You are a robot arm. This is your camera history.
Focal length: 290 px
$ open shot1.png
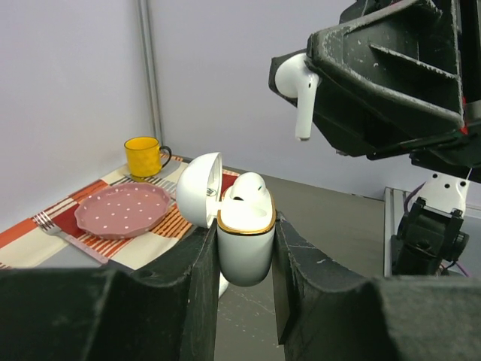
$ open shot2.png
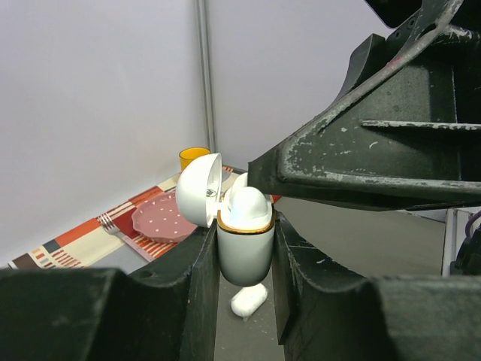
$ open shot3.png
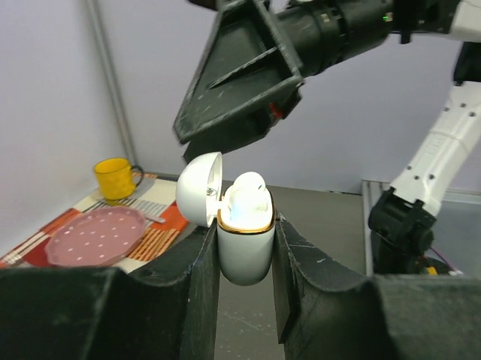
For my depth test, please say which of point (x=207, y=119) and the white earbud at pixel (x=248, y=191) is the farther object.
point (x=207, y=119)

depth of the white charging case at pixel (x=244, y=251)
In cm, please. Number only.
10.6

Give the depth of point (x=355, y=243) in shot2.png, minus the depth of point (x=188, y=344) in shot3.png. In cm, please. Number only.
53.7

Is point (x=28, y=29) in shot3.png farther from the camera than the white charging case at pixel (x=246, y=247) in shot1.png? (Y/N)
Y

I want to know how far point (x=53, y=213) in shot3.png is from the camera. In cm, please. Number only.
72.5

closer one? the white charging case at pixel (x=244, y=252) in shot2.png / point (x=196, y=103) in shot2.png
white charging case at pixel (x=244, y=252) in shot2.png

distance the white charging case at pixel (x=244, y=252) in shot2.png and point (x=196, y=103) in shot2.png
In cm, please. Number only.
89.8

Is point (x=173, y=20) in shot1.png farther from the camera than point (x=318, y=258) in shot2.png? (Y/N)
Y

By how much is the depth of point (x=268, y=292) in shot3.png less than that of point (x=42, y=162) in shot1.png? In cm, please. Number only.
16.2

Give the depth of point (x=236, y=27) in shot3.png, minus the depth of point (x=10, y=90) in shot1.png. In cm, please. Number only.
-38.3

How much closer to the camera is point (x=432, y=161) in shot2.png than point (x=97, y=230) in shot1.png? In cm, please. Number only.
47.1

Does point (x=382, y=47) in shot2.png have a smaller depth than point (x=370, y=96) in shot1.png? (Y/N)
N

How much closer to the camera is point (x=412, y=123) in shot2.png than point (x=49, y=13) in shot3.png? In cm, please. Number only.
57.1

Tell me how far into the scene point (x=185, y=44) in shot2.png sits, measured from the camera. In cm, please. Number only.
85.2

